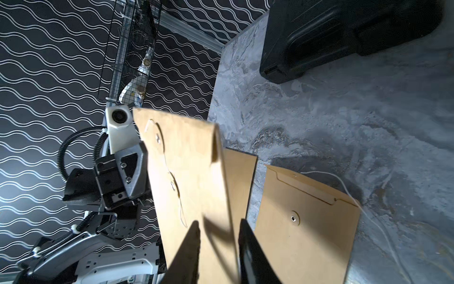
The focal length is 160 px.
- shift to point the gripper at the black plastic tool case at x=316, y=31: right by 15.1 centimeters; up by 11.8 centimeters
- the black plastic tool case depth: 25.3 centimeters
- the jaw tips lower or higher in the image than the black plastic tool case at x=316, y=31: lower
